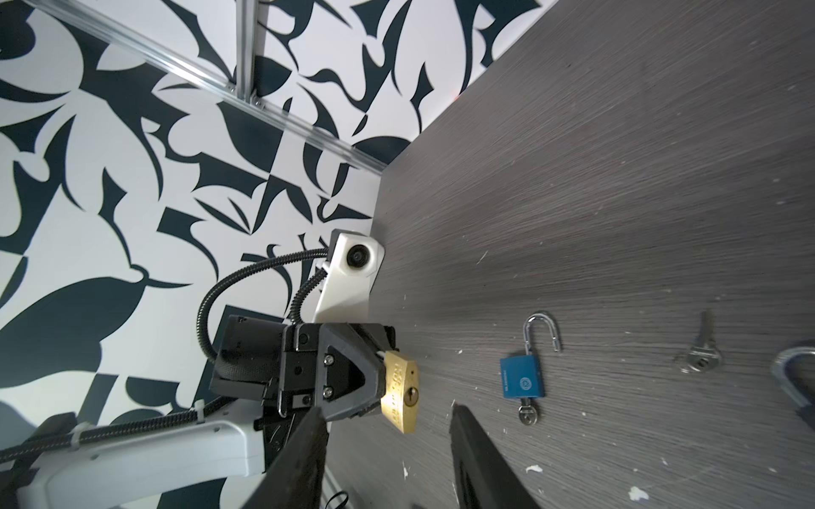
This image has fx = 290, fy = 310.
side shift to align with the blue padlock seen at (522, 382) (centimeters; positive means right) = +12.6
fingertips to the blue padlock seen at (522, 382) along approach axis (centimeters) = 12.4
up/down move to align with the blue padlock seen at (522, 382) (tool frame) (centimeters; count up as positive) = -12.8
